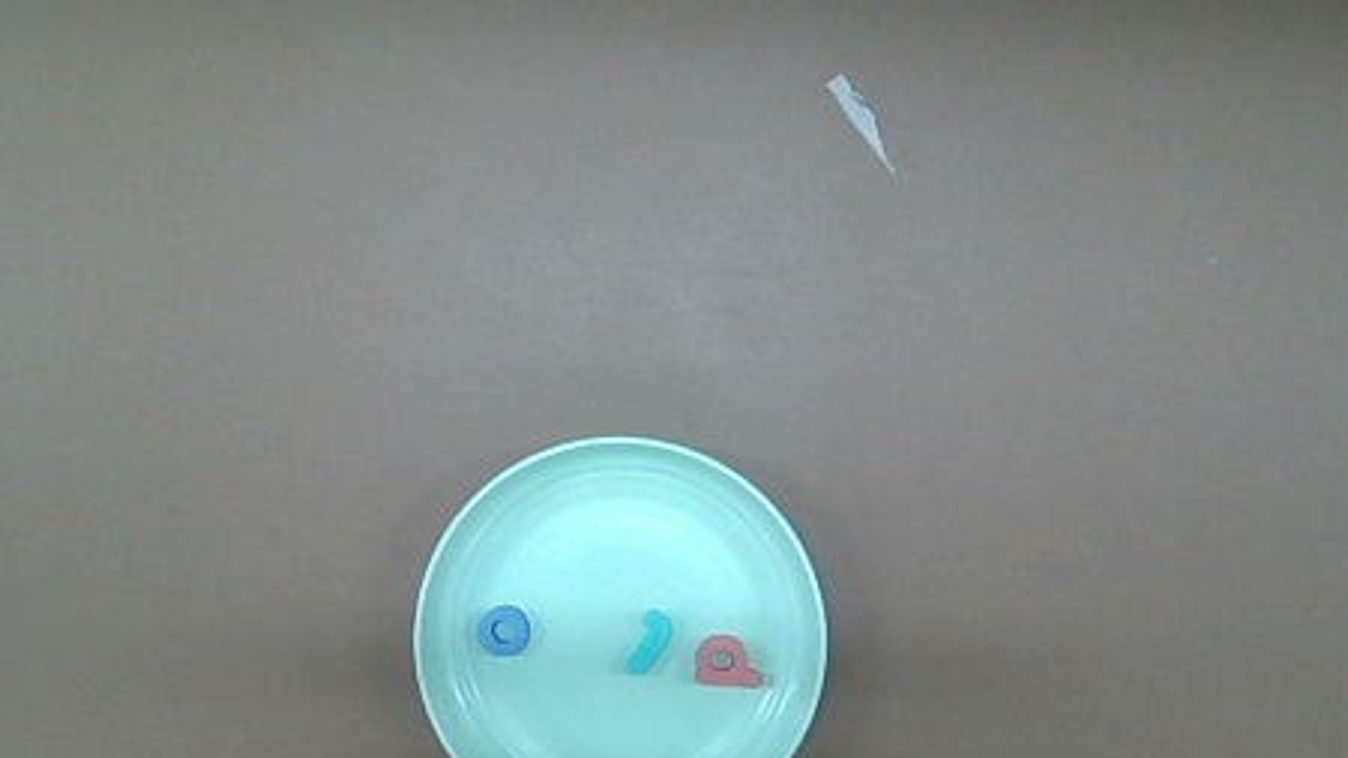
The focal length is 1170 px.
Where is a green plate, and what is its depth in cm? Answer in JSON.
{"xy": [618, 606], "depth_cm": 57.5}
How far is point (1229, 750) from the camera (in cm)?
57.1
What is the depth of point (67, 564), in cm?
58.8
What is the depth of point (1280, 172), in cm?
55.5
